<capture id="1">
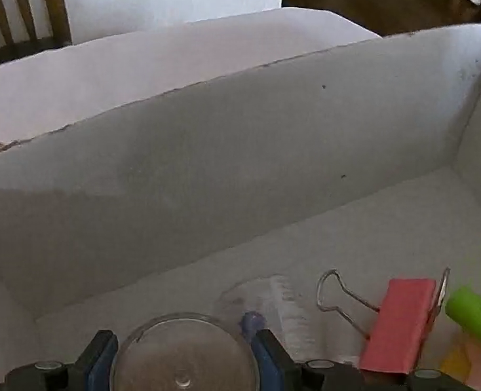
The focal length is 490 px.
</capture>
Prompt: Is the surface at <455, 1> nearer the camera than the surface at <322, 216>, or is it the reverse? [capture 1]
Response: the surface at <322, 216>

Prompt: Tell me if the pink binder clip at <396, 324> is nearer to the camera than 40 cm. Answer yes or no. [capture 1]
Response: yes

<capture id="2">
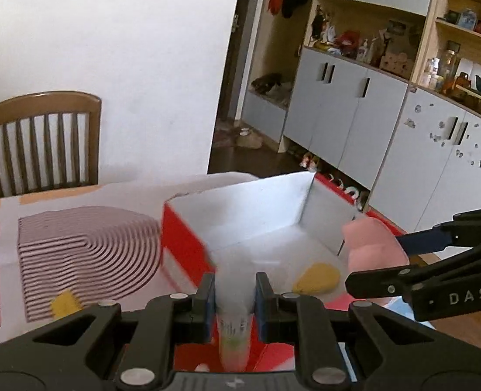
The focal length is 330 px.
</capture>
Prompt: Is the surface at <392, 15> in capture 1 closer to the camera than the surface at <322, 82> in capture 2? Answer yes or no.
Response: yes

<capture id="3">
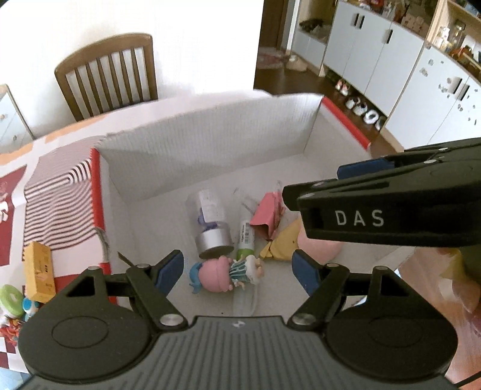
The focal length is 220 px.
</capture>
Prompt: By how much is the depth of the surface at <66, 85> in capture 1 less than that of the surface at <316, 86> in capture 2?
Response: 206.3 cm

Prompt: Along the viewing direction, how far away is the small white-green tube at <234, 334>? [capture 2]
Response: 13.2 cm

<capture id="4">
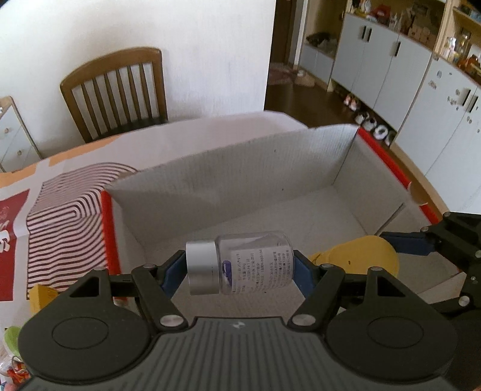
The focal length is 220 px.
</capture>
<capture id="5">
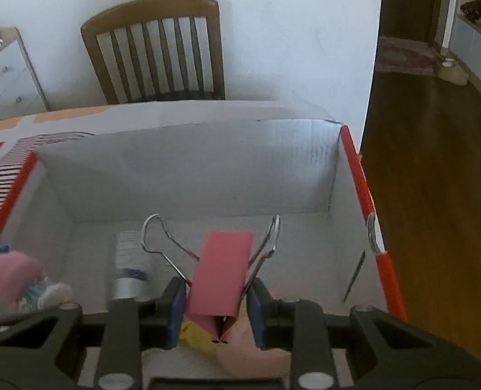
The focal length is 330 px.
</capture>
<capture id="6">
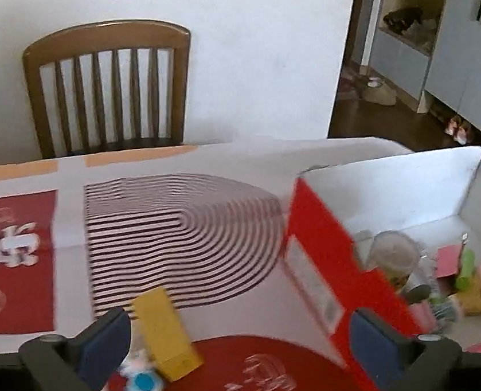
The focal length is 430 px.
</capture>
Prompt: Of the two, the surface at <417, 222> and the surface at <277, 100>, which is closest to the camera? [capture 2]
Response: the surface at <417, 222>

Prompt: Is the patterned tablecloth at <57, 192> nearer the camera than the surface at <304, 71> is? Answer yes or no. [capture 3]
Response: yes

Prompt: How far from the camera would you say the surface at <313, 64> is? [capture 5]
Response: 110.8 cm

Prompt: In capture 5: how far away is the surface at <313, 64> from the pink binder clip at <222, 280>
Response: 112.4 cm

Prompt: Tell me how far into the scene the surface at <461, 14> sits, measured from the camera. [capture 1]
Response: 196.1 cm

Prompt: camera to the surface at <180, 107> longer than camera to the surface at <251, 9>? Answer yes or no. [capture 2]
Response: no

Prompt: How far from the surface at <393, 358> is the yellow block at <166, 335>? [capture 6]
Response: 25.0 cm

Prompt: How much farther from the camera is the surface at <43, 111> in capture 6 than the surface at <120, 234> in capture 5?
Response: 77.0 cm

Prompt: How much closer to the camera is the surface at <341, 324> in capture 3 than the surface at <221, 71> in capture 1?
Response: 30.7 cm

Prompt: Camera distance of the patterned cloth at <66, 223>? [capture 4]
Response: 25.0 cm

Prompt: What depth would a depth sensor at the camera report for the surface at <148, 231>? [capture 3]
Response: 25.3 cm

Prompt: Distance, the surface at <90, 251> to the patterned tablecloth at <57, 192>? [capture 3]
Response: 12.6 cm

